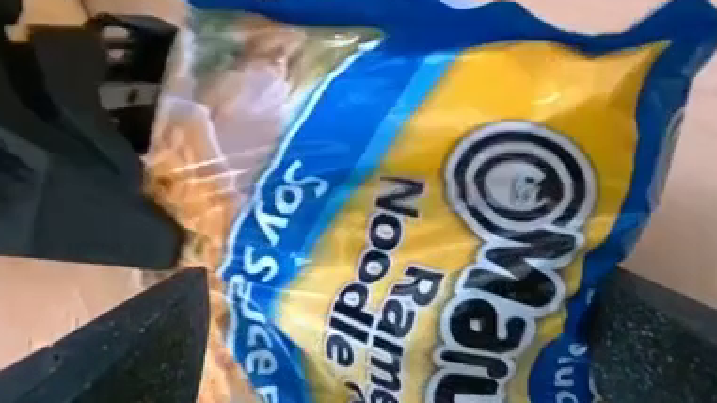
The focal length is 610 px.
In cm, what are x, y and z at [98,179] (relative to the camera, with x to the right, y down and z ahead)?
(-5.8, -0.5, 13.3)

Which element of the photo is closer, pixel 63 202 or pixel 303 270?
pixel 303 270

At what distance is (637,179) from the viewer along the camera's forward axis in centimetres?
8.8

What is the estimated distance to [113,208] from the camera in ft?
0.438

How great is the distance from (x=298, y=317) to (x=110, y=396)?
0.137 ft

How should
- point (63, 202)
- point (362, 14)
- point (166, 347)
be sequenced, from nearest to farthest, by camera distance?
point (166, 347) → point (362, 14) → point (63, 202)

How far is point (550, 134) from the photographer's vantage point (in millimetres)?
87

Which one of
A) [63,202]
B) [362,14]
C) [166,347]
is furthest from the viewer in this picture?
[63,202]

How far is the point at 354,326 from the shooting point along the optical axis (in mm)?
100

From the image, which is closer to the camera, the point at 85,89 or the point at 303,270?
the point at 303,270

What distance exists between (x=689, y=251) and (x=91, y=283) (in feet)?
0.869

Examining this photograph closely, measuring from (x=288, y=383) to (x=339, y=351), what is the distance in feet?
0.045

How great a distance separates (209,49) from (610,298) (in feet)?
0.281

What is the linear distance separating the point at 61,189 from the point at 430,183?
0.286ft

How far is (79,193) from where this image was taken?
0.134m

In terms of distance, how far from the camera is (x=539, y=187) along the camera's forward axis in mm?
88

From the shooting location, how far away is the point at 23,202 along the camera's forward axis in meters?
0.136

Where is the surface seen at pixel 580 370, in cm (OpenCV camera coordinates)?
(3.4, 2.6, 9.6)

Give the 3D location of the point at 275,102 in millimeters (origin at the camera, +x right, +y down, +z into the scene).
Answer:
(-15, -18, 110)

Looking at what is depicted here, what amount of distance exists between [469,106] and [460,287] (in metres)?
0.027

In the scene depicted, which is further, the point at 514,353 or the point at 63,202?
the point at 63,202

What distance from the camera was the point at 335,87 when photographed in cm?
10.3

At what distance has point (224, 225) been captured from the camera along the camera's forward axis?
0.384 feet
